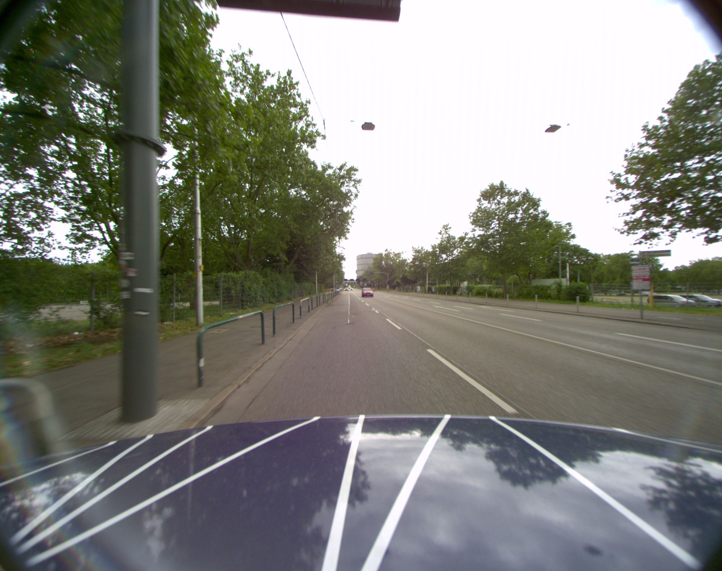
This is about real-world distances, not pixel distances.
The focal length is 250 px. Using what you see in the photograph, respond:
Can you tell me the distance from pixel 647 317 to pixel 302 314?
17532 millimetres

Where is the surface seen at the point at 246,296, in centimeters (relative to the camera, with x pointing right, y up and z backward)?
(-723, -51, -1577)

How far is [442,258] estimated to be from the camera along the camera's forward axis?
127 feet

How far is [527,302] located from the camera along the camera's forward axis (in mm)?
22546

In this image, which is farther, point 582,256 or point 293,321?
point 582,256

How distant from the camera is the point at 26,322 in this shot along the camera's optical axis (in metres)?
6.90

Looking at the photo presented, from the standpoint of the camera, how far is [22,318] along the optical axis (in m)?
6.85

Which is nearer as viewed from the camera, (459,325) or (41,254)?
(459,325)

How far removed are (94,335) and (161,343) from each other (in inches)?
137

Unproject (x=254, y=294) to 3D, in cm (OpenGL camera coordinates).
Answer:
(-710, -40, -1661)

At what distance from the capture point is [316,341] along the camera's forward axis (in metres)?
8.13

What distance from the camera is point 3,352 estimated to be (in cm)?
632

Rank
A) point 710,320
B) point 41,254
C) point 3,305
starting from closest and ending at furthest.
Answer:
point 3,305 → point 710,320 → point 41,254

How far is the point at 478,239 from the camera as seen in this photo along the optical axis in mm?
26646

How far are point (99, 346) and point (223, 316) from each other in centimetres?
542

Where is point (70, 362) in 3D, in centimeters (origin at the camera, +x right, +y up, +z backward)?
(-632, -161, -549)

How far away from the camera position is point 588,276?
129ft

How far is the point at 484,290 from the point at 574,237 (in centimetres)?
2346

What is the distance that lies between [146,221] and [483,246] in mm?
27963

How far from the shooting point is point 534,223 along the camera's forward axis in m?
26.9

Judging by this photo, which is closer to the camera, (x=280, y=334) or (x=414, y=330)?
(x=280, y=334)

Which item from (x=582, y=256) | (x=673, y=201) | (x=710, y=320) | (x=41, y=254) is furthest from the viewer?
(x=582, y=256)

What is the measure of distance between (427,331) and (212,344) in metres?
6.81
